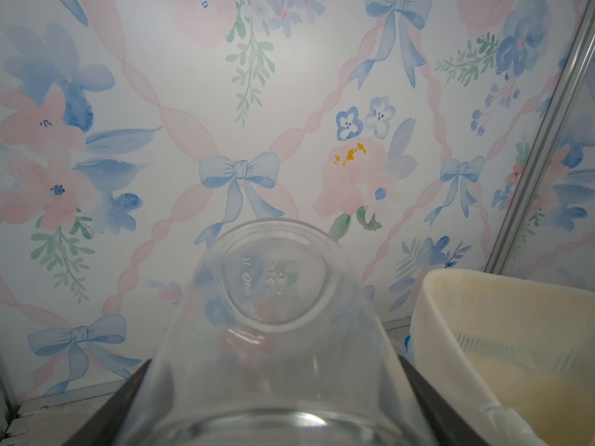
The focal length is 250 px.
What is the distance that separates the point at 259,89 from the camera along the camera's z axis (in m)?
0.41

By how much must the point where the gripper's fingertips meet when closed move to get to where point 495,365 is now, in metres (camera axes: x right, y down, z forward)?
(0.255, 0.116, 0.242)

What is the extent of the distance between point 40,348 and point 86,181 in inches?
11.24

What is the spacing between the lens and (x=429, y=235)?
685 millimetres

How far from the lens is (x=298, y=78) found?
43.1cm

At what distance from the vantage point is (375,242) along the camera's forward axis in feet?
2.02

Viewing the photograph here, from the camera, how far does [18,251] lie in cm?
32.9

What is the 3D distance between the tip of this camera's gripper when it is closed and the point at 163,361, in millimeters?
45

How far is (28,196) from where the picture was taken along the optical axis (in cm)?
31.8

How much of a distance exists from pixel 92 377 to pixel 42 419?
7.9cm

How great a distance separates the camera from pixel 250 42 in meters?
0.38

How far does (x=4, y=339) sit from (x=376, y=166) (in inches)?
28.52

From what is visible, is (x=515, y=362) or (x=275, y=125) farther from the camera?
(x=275, y=125)

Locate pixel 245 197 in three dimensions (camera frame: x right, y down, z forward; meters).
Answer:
(-0.097, -0.044, 0.452)

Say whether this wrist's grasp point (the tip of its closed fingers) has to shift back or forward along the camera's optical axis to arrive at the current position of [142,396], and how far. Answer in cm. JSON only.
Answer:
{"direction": "back", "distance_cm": 2.3}

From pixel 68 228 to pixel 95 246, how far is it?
4.3 cm

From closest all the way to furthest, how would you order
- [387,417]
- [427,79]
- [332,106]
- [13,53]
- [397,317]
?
[387,417] → [13,53] → [332,106] → [427,79] → [397,317]

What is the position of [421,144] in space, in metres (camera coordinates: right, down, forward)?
(0.271, -0.162, 0.583)

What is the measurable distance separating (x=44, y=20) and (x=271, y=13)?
29.5 centimetres

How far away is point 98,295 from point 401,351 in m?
0.64

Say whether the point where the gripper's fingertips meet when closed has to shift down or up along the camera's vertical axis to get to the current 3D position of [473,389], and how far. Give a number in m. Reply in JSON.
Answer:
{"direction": "down", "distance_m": 0.046}

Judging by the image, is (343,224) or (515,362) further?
(343,224)

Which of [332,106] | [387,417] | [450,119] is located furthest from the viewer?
[450,119]

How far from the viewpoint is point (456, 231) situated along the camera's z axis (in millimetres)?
720

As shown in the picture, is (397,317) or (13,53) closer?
(13,53)

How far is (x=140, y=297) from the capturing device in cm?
42.4

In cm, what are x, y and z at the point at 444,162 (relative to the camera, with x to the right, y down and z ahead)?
(34.2, -13.2, 62.6)
